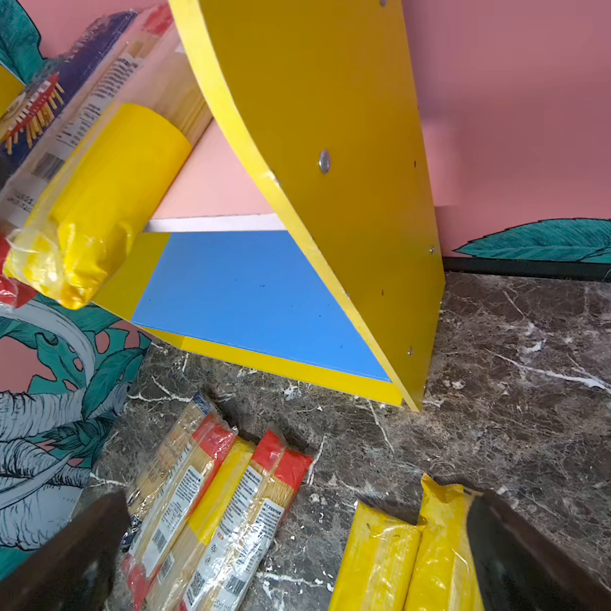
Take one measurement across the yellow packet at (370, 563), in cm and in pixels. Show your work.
True size ≈ 8.3 cm
Edges: (343, 556), (411, 574)
Apparent size = sqrt((411 - 343)^2 + (574 - 556)^2) = 70 px
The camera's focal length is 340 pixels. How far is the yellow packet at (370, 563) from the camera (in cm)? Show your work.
Distance = focal length * true size / apparent size = 340 * 8.3 / 70 = 40.3 cm
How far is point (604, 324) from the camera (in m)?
0.44
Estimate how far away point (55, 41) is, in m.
0.48
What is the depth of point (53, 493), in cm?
71.8
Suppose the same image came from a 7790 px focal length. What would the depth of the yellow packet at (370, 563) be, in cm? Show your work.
Distance = focal length * true size / apparent size = 7790 * 8.3 / 70 = 923.7 cm
